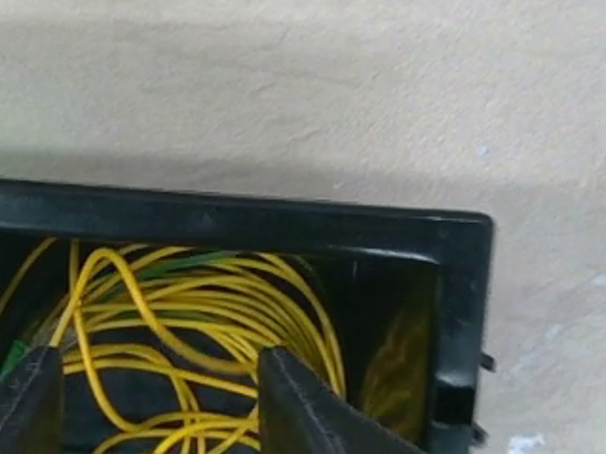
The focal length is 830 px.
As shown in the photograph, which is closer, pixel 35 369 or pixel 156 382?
pixel 35 369

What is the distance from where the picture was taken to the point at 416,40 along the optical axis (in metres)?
0.23

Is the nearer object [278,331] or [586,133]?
[278,331]

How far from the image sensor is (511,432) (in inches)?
9.38

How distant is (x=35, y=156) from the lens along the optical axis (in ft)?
0.73

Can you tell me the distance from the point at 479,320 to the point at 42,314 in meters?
0.11

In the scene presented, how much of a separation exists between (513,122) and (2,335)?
14.8 cm

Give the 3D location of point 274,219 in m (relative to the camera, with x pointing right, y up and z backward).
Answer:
(-0.006, 0.001, -0.150)

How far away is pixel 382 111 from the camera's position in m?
0.23

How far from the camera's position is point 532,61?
23.5 cm

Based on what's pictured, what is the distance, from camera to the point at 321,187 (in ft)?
0.76

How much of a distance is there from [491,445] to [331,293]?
0.06 metres

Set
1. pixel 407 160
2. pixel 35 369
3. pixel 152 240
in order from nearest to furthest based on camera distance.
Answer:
1. pixel 35 369
2. pixel 152 240
3. pixel 407 160

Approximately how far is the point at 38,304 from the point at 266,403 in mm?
95

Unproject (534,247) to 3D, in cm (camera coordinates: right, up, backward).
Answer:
(6.2, -0.6, -23.7)

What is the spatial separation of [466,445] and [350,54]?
0.379ft

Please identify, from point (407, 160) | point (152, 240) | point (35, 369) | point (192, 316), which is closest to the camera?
point (35, 369)

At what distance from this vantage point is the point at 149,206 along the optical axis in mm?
147

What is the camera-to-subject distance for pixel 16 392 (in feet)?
0.37

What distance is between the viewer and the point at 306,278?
0.730ft

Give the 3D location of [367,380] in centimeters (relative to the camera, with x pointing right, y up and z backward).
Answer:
(1.5, -3.8, -20.9)

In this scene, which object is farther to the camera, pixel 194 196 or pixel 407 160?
pixel 407 160
